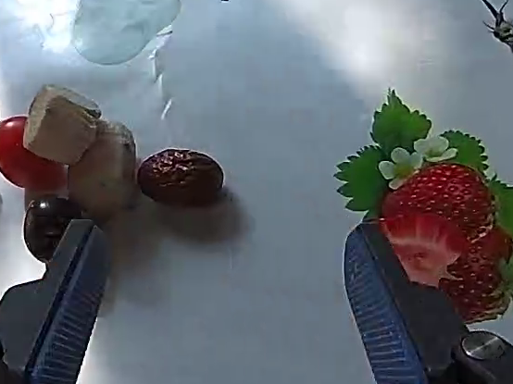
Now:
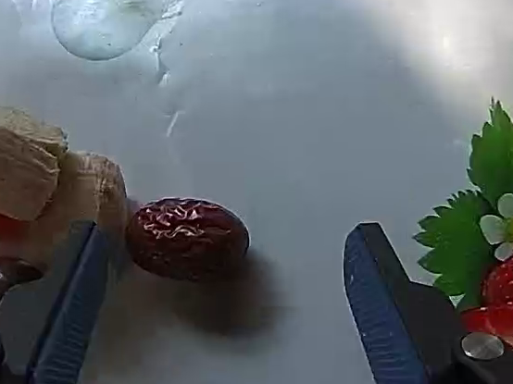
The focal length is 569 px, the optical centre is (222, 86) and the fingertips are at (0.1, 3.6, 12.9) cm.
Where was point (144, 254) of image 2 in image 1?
[150, 186]
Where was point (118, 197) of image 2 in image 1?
[132, 151]
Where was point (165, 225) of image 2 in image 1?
[168, 163]
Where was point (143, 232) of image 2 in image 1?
[152, 170]
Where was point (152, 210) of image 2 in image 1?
[158, 156]
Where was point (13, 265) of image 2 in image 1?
[55, 199]
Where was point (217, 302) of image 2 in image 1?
[202, 220]
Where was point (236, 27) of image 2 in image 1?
[214, 44]
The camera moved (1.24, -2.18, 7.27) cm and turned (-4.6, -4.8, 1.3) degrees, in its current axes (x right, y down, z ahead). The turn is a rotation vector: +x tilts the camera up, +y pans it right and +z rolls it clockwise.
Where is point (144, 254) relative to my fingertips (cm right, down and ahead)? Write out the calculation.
Same point in image 1: (150, 186)
Lens distortion: small
Without the rotation = (150, 186) rotated by (4.6, 4.8, -1.3) degrees = (200, 140)
Disparity in y = 140 - 254 = -114 px
Pixels from centre = 140 - 86 = 54 px
Depth = (focal length * move down - pixels from centre * move ahead) / disparity = (569 * (-2.18) - 54 * 7.27) / (-114) = (-1240.42 - 392.58) / (-114) = -1633 / (-114) = 14.3 cm
Right of the camera: about -2.0 cm
Down from the camera: about 4.4 cm
From the fingertips = (right, down, depth) - fingertips = (-2.0, 4.4, 14.3) - (0.1, 3.6, 12.9) = (-2.1, 0.8, 1.4) cm
Between the fingers? maybe
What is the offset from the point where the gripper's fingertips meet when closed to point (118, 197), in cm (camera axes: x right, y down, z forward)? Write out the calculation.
Same point in image 1: (132, 151)
Lens distortion: small
Without the rotation = (132, 151) rotated by (4.6, 4.8, -1.3) degrees = (182, 106)
Disparity in y = 106 - 197 = -91 px
Pixels from centre = 106 - 86 = 20 px
Depth = (focal length * move down - pixels from centre * move ahead) / disparity = (569 * (-2.18) - 20 * 7.27) / (-91) = (-1240.42 - 145.4) / (-91) = -1385.82 / (-91) = 15.2 cm
Right of the camera = (x - centre x) * depth / focal length = (118 - 222) * 15.2 / 569 = -2.8 cm
Down from the camera = (y - centre y) * depth / focal length = (197 - 86) * 15.2 / 569 = 3.0 cm
From the fingertips = (right, down, depth) - fingertips = (-2.8, 3.0, 15.2) - (0.1, 3.6, 12.9) = (-2.9, -0.6, 2.3) cm
Between the fingers? no
